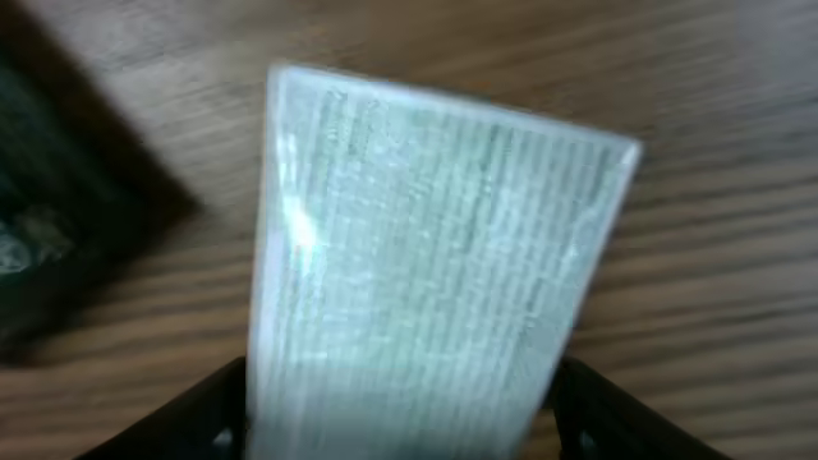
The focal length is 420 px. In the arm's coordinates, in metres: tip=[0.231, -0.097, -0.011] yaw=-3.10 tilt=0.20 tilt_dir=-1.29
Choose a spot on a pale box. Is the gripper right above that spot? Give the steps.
Pale box: at (422, 281)
Spot straight below the gripper: (406, 377)
Offset right in the image ≈ 0.003 m
Offset up in the image ≈ 0.029 m
Image right, in the arm's axes = (cos(yaw), sin(yaw)) = (cos(-3.10), sin(-3.10)) = (-0.999, -0.042)
Image up, in the arm's axes = (-sin(yaw), cos(yaw)) = (0.042, -0.999)
Move = offset right × image right + offset up × image up = 0.003 × (-0.999, -0.042) + 0.029 × (0.042, -0.999) = (-0.002, -0.029) m
Target = tip + move = (0.231, -0.097) + (-0.002, -0.029) = (0.229, -0.126) m
Distance to move = √((-0.002)² + (-0.029)²) = 0.029 m
Lined up (within 0.02 m)? 0.029 ≥ 0.02, so no
